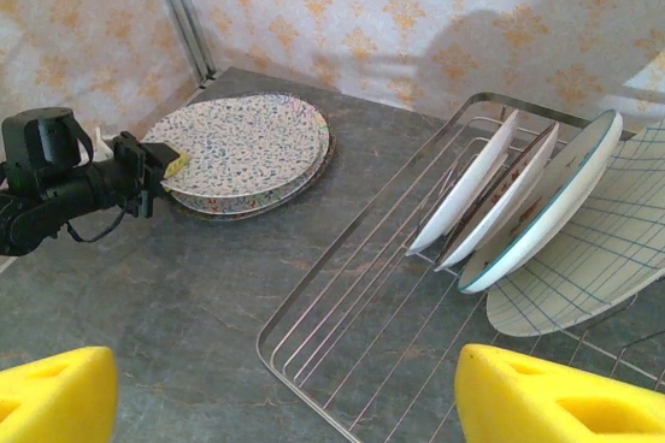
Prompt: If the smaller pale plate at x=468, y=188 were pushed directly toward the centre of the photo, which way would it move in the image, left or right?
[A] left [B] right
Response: A

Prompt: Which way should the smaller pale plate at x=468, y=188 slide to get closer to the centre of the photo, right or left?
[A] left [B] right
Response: A

